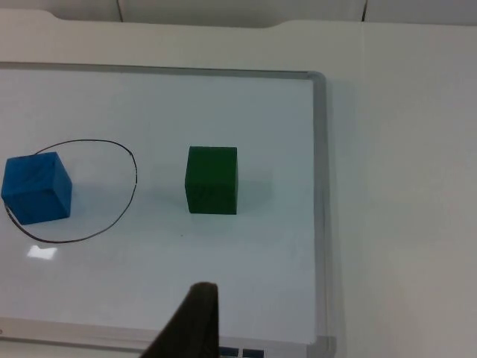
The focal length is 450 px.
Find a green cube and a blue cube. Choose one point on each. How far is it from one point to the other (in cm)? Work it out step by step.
Green cube: at (212, 180), depth ~ 43.0 cm
Blue cube: at (36, 188), depth ~ 43.1 cm
Difference in the image plane ~ 16.5 cm
Depth difference = 43.1 - 43.0 = 0.1 cm
Straight-line distance = sqrt(difference in the image plane**2 + depth difference**2) = sqrt(16.5**2 + 0.1**2) = 16.5 cm
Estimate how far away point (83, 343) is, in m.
0.388
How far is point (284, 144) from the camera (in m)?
0.529
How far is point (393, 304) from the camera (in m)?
0.402
